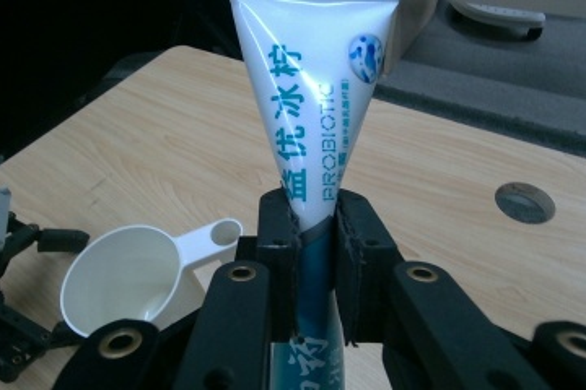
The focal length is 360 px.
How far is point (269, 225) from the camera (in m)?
0.083
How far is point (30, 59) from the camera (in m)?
1.245
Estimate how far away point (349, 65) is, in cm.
7.8
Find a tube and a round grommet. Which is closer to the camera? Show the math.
Tube: pixel (313, 104), depth ≈ 8.0 cm
Round grommet: pixel (523, 202), depth ≈ 32.6 cm
Compare the depths: 8.0 < 32.6
Answer: tube
